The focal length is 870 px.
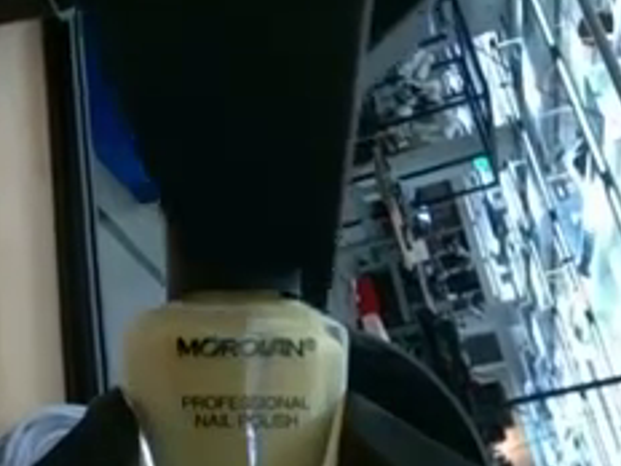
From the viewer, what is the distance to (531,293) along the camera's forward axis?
4.40m

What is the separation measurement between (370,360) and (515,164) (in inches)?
168.86

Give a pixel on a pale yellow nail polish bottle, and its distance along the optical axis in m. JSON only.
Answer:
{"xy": [236, 427], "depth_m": 0.095}

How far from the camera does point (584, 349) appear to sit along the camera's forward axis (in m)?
4.31

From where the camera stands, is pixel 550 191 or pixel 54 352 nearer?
pixel 54 352

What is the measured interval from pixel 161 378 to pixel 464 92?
4.59 m

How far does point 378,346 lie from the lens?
31.7 cm

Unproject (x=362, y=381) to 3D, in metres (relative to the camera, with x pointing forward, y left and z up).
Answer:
(0.321, -0.018, -0.054)

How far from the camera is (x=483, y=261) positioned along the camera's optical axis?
4463 millimetres

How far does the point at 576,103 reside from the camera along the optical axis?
4.46 meters

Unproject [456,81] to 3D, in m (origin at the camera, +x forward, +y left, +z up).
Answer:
(4.589, -0.695, 0.747)

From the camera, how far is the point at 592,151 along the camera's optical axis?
14.490 ft

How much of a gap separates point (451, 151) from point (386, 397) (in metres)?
4.29

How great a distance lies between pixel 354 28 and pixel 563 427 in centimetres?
432.5

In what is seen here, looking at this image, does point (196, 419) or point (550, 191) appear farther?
point (550, 191)

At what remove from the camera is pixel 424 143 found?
4.58m

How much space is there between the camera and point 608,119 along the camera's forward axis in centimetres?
442.0
